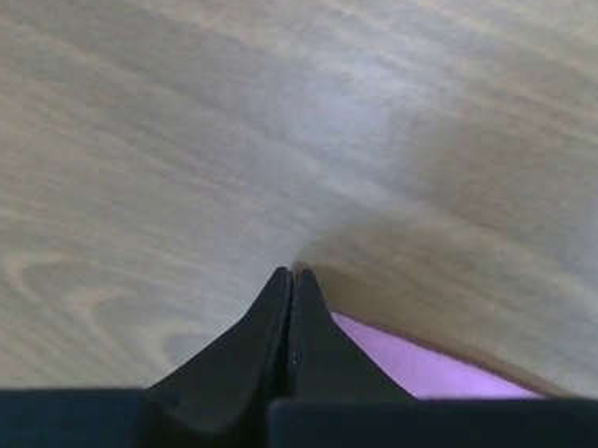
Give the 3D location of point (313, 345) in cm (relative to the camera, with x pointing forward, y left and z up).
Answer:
(9.7, -0.2, -1.9)

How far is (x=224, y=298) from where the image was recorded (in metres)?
0.160

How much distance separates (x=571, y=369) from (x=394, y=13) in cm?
9.1

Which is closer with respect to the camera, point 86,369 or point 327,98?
point 327,98

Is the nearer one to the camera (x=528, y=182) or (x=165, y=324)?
(x=528, y=182)

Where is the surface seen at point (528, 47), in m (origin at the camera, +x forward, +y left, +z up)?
(0.135, -0.051, 0.039)

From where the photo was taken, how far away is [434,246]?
5.73 inches

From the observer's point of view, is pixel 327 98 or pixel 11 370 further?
pixel 11 370

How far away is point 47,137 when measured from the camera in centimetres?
16.7

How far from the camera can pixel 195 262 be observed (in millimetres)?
161

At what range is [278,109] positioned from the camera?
151 millimetres

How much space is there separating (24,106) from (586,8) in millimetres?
141

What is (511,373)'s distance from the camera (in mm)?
145

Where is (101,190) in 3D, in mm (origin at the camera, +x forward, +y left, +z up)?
(165, 52, 9)

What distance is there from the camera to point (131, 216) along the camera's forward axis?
164 millimetres

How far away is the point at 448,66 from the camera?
0.140 meters

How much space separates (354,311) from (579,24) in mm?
83

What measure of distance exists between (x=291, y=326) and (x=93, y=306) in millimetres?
81

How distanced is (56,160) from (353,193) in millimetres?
80

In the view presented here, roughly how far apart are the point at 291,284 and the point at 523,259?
53mm

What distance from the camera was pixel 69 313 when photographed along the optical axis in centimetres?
17.2
